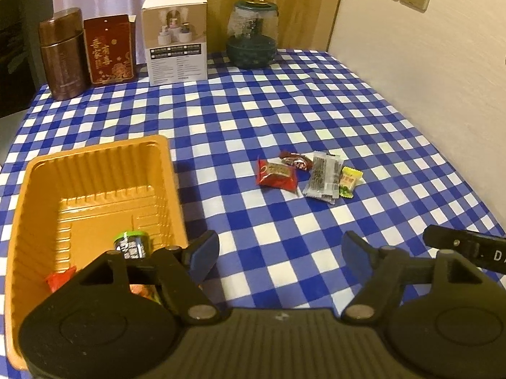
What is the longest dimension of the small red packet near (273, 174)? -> 5.6 cm
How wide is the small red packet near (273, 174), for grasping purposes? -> 3.3 cm
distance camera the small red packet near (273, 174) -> 35.8 cm
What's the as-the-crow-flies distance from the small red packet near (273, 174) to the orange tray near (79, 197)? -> 28.4 cm
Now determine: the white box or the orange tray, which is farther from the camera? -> the white box
